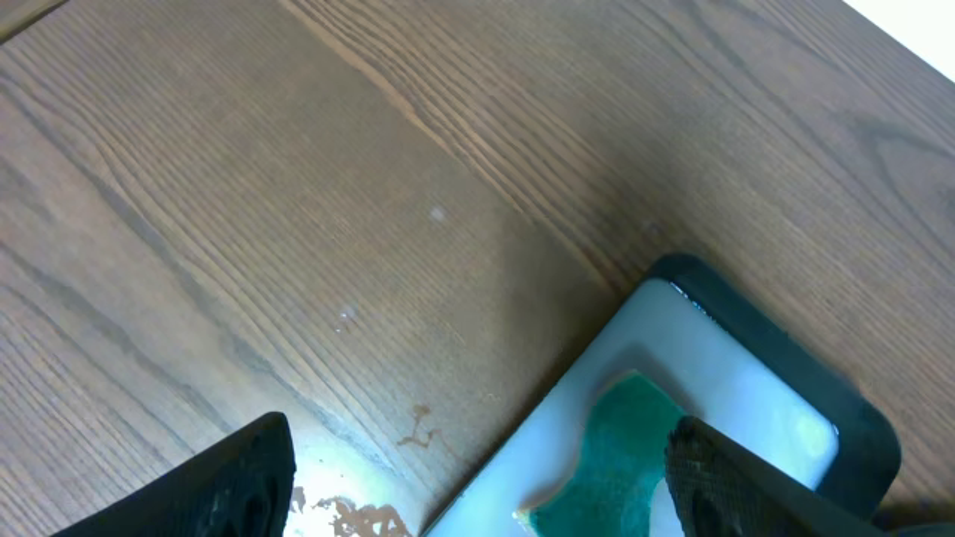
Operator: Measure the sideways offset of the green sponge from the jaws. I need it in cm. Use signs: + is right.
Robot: +7.3
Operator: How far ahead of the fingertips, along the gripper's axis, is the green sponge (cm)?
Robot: 13.1
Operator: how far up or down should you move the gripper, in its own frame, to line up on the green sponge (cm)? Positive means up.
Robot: -19.0
